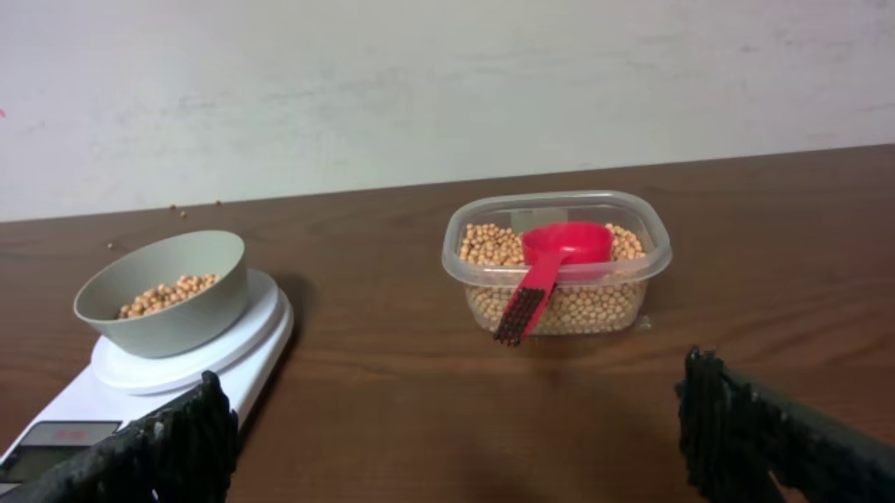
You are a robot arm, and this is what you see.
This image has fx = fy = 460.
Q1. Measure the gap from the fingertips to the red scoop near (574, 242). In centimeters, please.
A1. My estimate: 26.3 cm.

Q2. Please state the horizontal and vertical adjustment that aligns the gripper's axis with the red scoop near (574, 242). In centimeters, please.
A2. It's 9.5 cm right and 6.4 cm down.

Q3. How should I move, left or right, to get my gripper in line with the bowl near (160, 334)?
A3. Looks like left.

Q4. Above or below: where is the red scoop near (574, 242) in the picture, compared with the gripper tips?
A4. The red scoop near (574, 242) appears above the gripper tips in the picture.

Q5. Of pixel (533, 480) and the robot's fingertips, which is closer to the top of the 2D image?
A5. The robot's fingertips are nearer the top of the 2D image than pixel (533, 480).

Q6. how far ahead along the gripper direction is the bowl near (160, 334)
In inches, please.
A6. 7.0 in.

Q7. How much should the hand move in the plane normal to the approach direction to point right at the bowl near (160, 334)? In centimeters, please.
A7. Go 19.2 cm left and 10.7 cm down.

